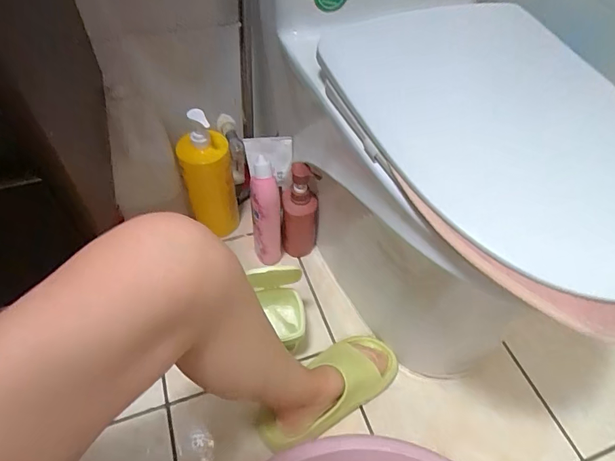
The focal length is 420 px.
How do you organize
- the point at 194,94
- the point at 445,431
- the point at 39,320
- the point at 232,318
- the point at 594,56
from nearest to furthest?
1. the point at 39,320
2. the point at 232,318
3. the point at 445,431
4. the point at 194,94
5. the point at 594,56

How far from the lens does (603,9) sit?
1052 millimetres

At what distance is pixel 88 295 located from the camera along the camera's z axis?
11.28 inches

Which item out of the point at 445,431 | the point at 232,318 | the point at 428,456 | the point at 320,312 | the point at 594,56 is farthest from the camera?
the point at 594,56

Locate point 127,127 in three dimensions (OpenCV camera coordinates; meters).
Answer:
(-0.321, -0.185, 0.741)

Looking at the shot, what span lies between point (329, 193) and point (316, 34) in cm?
27.0

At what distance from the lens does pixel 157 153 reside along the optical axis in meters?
0.75

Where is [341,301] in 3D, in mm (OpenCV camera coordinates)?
(70, 146, 856)

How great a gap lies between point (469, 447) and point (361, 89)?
2.208ft

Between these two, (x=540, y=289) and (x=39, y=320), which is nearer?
(x=39, y=320)

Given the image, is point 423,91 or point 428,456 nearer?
point 428,456

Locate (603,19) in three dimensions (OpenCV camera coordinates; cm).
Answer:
(76.1, -54.4, 106.9)

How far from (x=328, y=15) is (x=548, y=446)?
758mm

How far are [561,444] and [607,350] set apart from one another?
23.2 cm

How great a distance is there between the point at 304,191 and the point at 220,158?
16.7 centimetres

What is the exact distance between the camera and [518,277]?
0.37 m

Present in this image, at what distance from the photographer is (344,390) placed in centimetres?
65.0

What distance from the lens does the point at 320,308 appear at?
0.82 meters

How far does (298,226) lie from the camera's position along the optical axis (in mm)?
843

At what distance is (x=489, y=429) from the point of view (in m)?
0.69

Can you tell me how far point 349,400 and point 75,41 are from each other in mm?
728

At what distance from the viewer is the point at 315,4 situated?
0.62 m

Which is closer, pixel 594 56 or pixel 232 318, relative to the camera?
pixel 232 318
